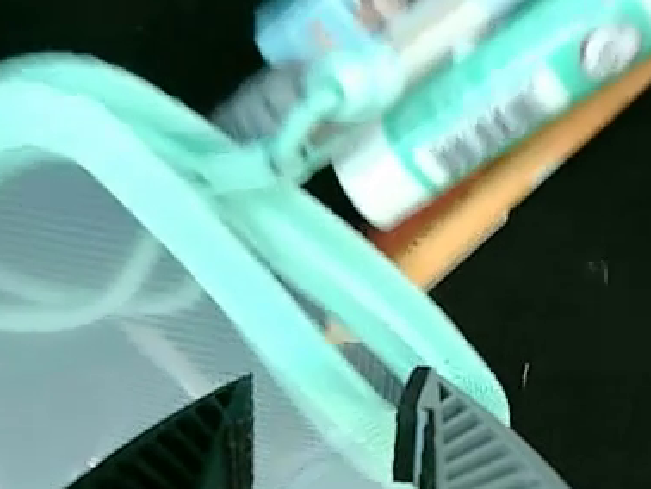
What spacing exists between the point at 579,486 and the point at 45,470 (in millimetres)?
158

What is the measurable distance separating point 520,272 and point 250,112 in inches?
3.11

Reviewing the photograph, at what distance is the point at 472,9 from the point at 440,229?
0.165ft

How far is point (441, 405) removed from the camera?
11.7 cm

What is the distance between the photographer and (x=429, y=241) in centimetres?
17.1

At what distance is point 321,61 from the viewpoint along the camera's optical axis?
141 millimetres

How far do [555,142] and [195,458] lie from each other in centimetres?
9.3

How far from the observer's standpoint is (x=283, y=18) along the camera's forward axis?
0.143 m

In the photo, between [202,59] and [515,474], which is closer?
[515,474]

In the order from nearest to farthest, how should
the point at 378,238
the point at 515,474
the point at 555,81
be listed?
the point at 515,474
the point at 555,81
the point at 378,238

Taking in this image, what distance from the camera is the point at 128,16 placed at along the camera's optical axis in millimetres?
157

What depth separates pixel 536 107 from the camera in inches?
5.37

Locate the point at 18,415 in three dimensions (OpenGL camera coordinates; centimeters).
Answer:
(-8.5, -4.7, -21.4)

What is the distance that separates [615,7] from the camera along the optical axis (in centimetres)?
12.8

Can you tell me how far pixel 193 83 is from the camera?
16.5cm

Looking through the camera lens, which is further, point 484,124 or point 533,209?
point 533,209

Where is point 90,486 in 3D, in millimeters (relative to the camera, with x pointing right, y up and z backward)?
(-31, -31, -100)
